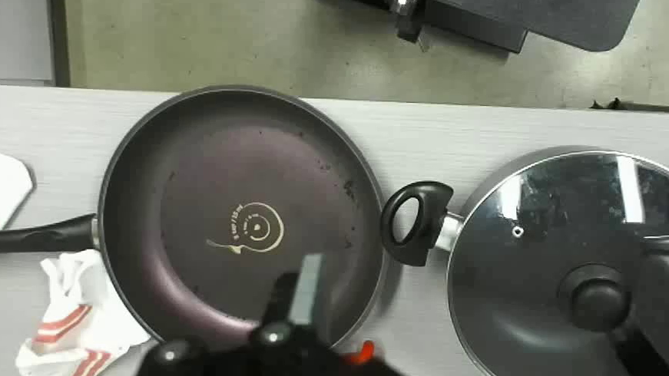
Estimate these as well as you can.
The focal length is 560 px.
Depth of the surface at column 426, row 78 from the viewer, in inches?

57.3 inches

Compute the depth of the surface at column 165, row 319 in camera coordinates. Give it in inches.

25.0 inches

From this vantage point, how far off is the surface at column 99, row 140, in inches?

26.3 inches

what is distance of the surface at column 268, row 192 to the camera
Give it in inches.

25.0 inches

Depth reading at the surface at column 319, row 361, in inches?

4.1 inches

